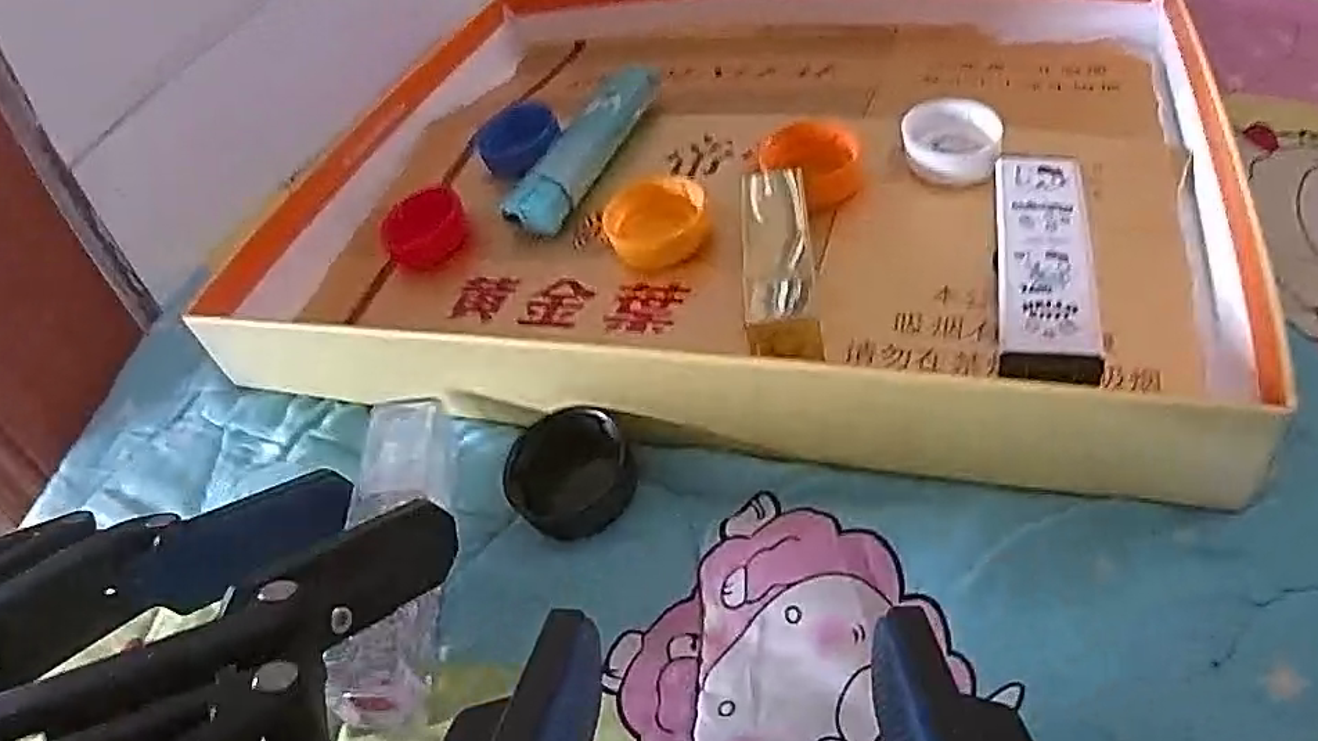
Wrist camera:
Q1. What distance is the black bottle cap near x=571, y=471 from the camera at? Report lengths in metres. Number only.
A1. 0.198

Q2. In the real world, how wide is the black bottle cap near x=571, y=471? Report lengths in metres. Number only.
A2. 0.031

